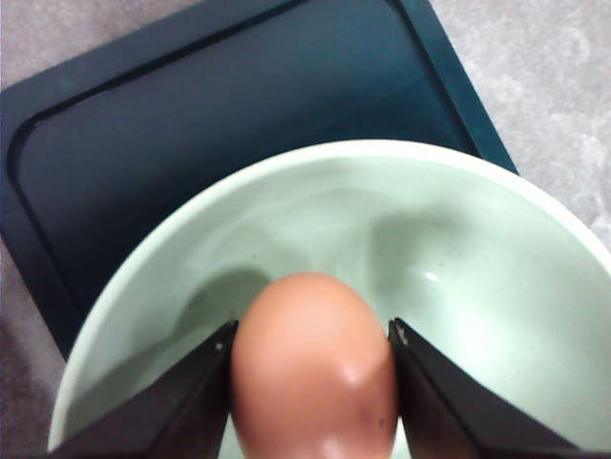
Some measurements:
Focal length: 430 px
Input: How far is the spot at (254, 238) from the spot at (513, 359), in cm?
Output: 8.5 cm
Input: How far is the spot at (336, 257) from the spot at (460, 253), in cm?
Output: 3.8 cm
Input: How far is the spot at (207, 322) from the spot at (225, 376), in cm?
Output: 3.1 cm
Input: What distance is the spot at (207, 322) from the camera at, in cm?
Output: 13.3 cm
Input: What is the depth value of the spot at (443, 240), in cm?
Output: 13.1 cm
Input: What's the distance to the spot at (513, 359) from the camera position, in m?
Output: 0.130 m
